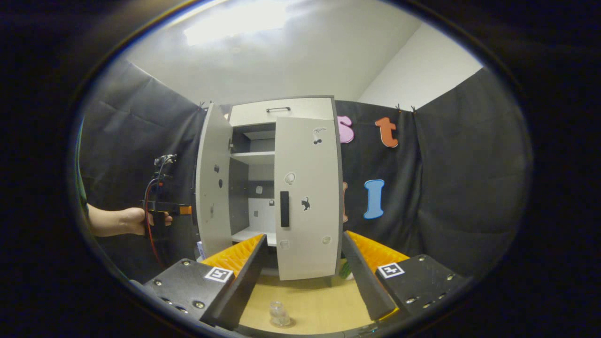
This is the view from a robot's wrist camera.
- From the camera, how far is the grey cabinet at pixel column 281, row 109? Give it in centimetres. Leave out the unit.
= 71.9
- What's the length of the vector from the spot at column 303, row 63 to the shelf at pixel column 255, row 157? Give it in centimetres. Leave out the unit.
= 177.9
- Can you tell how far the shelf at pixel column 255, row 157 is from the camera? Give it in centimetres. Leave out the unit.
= 77.2
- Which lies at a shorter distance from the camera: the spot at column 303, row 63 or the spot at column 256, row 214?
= spot at column 256, row 214
